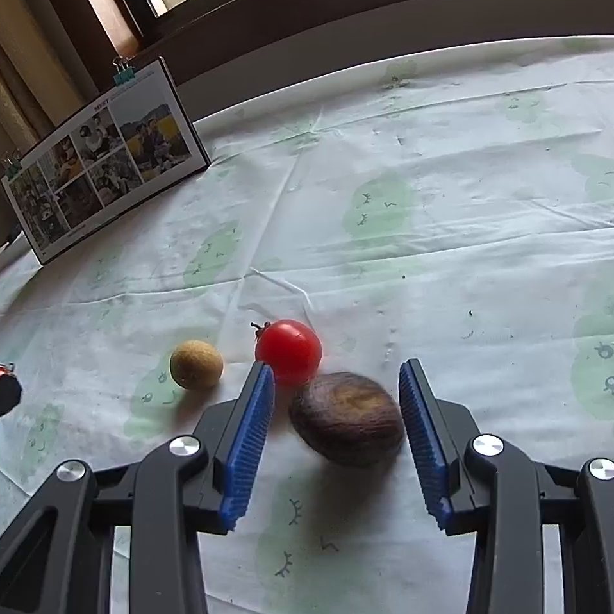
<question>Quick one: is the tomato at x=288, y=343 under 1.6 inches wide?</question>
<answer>Yes</answer>
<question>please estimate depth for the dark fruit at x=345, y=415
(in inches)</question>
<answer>Around 4.1 inches</answer>
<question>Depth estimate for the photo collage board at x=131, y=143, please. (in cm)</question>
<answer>Around 40.0 centimetres</answer>
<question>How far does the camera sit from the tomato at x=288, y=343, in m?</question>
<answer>Around 0.163 metres</answer>
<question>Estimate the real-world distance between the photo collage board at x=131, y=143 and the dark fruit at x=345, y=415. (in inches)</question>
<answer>Around 16.8 inches</answer>
